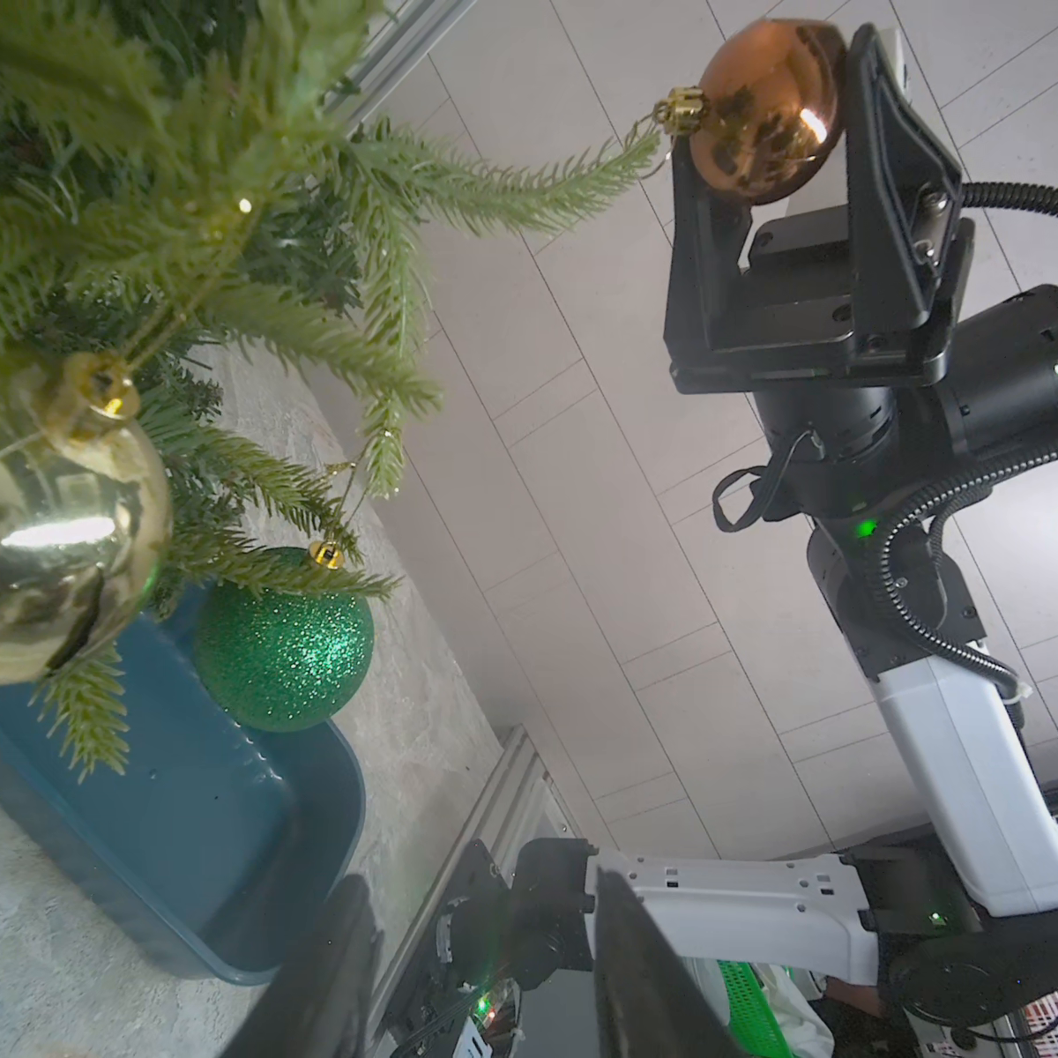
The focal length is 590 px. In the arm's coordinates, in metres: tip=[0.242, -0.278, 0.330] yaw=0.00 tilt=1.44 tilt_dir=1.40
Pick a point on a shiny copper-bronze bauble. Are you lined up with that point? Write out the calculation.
Shiny copper-bronze bauble: pixel (756, 118)
Spot straight below the gripper: left of the image
Gap right in the image ≈ -0.010 m (as if seen from straight overhead; perspective puts the point's pixel right of the landing spot)
Gap up in the image ≈ 0.191 m
Image right, in the arm's axes = (cos(yaw), sin(yaw)) = (cos(0.00), sin(0.00)) = (1.000, 0.000)
Image up, in the arm's axes = (-sin(yaw), cos(yaw)) = (0.000, 1.000)
Move = gap right × image right + gap up × image up = -0.010 × (1.000, 0.000) + 0.191 × (0.000, 1.000) = (-0.010, 0.191) m
New position = tip + move = (0.242, -0.278) + (-0.010, 0.191) = (0.232, -0.087) m
Distance to move = √((-0.010)² + 0.191²) = 0.191 m
Lined up (within 0.02 m)? 0.191 ≥ 0.02, so no
